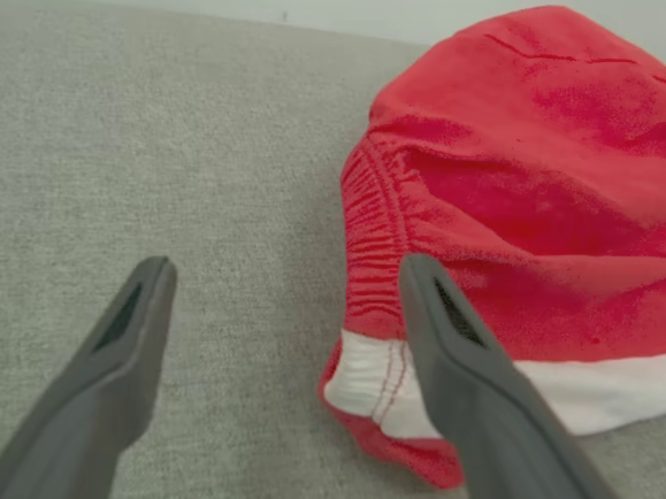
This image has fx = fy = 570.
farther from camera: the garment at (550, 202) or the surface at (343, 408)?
the garment at (550, 202)
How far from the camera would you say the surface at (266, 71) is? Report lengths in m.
0.27 m
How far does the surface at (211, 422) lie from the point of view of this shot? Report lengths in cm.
14 cm
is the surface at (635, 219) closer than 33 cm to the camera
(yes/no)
yes
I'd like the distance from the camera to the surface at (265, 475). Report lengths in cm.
13 cm
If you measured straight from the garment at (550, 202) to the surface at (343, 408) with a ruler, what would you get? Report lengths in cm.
9 cm
